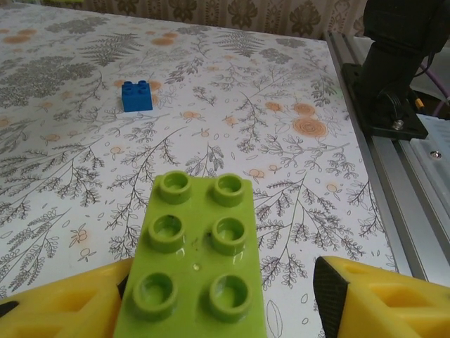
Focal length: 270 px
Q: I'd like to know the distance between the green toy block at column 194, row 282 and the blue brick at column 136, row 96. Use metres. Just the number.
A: 0.278
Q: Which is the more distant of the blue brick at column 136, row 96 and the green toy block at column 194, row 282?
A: blue brick
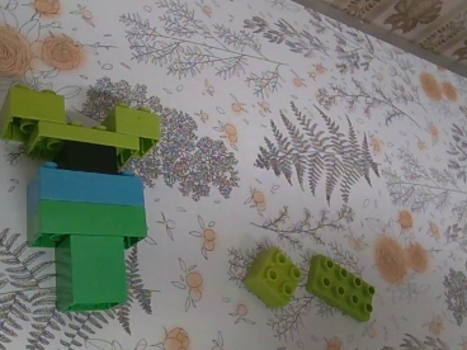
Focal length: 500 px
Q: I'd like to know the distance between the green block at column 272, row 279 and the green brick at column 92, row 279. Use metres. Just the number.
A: 0.139
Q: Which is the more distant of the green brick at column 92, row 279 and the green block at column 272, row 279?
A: green block
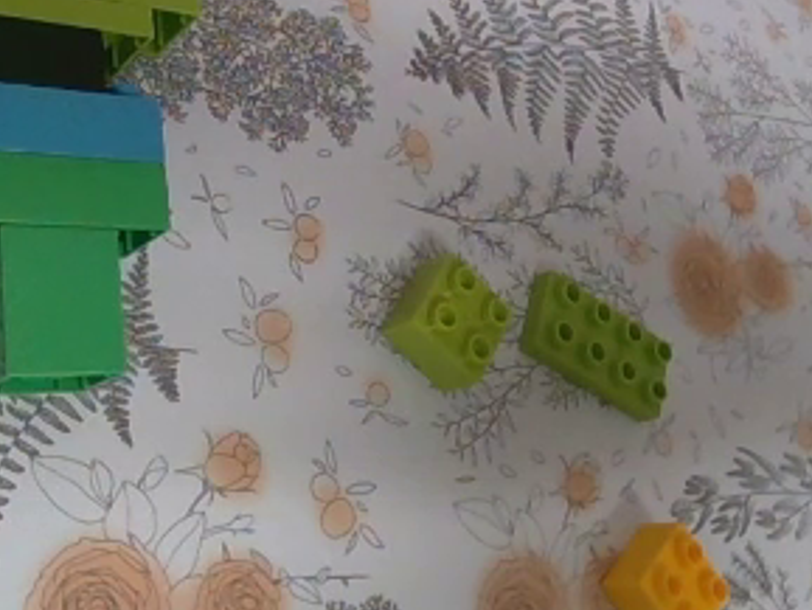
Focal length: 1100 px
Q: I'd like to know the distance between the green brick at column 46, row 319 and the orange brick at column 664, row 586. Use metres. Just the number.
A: 0.231
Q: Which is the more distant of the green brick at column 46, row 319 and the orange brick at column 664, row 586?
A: orange brick
